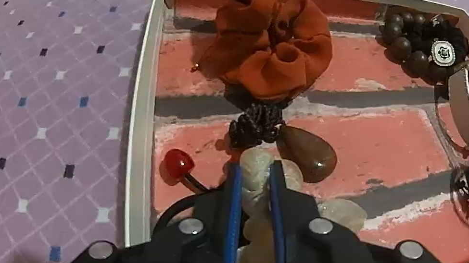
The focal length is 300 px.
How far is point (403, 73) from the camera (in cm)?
23.0
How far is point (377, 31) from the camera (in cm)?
26.2
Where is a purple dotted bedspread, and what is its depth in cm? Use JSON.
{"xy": [0, 70], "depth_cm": 17.9}
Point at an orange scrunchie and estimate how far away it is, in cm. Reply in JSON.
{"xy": [272, 49], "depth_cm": 18.7}
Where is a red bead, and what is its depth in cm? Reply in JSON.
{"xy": [179, 163], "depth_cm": 14.5}
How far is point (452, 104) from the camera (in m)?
0.19
